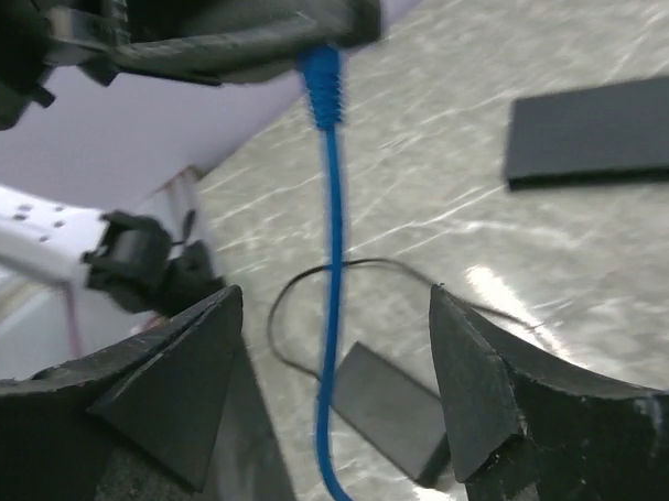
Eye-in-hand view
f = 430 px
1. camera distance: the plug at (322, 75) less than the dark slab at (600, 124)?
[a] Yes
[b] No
[a]
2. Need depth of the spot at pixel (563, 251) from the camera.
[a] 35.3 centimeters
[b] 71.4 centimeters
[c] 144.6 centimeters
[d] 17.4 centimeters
[a]
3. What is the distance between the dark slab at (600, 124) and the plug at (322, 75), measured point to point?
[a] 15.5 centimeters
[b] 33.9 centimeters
[b]
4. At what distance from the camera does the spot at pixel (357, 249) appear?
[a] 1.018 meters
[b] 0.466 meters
[b]
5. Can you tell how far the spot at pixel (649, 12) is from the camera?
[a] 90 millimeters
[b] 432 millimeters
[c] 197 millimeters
[b]
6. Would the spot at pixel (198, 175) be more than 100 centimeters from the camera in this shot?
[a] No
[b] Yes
[a]
